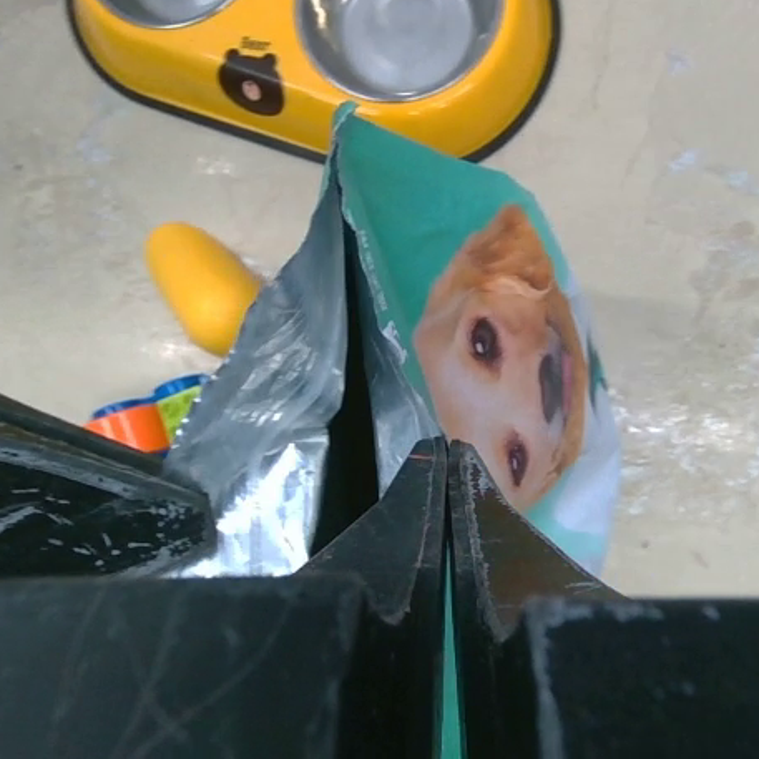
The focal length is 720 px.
Tell me which way, left or right, the TCP should go for the yellow double pet bowl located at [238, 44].
[A] right
[B] left
Answer: B
Tell me which way, left or right, the TCP should go for the golden dog.
[A] right
[B] left
Answer: A
Advance the TCP 10 cm along its approach direction: would it remain short of the golden dog?
[A] Yes
[B] No
Answer: B
What's the approach distance from the fingertips to the yellow double pet bowl?
[A] 41 cm
[B] 82 cm
Answer: A
